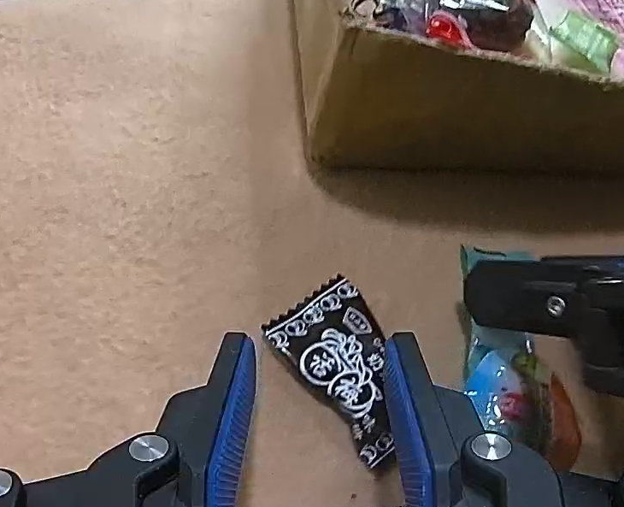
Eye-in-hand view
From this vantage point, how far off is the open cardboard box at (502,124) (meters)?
about 0.149 m

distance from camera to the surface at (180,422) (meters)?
about 0.085 m

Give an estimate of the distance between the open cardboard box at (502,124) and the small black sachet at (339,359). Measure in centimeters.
about 8.4 cm

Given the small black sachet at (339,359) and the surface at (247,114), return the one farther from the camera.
the surface at (247,114)

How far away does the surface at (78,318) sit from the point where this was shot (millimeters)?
about 138 mm

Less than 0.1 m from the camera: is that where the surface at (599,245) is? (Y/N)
N

